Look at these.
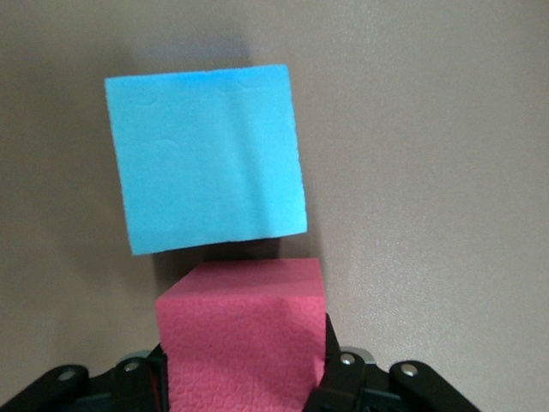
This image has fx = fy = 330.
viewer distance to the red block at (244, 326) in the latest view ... 11 cm
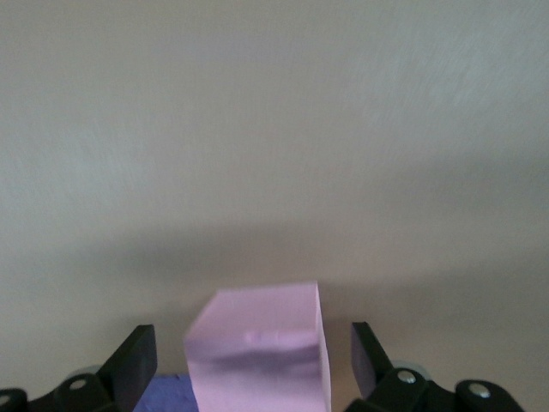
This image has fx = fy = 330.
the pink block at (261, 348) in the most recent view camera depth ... 14 cm
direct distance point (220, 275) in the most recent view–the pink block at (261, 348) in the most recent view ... 8 cm
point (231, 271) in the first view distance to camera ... 15 cm
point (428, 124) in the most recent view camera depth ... 18 cm
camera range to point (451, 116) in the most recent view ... 18 cm
